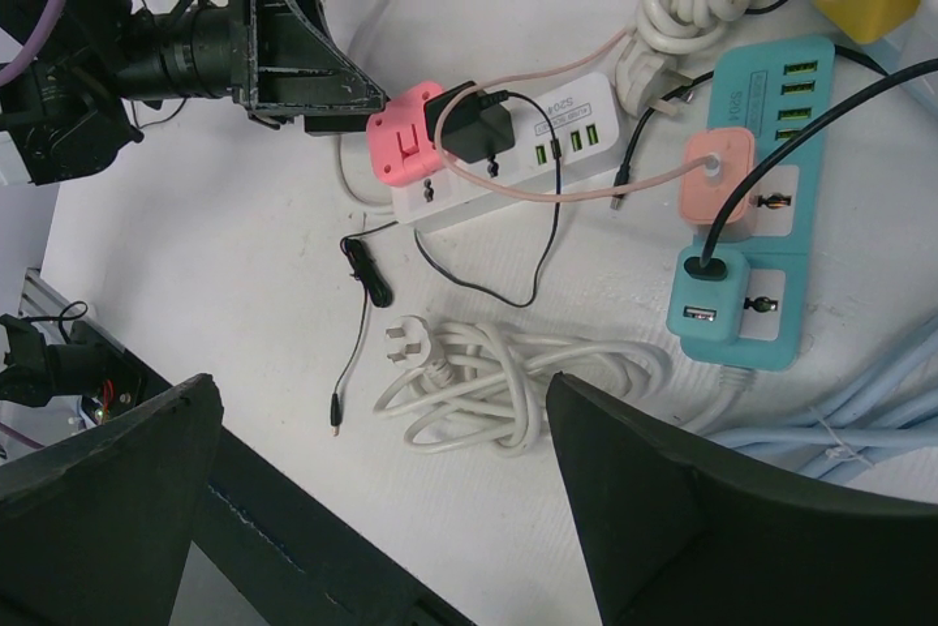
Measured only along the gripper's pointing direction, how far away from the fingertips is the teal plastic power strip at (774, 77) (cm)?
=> 17.6 cm.
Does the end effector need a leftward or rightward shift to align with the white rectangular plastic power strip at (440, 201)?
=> Right.
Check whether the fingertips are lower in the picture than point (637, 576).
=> No.
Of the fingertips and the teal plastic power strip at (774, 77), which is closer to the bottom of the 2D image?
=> The fingertips.
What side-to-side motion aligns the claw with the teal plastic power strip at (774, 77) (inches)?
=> Right: 7.3 in.
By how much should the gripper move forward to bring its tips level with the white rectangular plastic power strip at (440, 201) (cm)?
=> 22.0 cm.
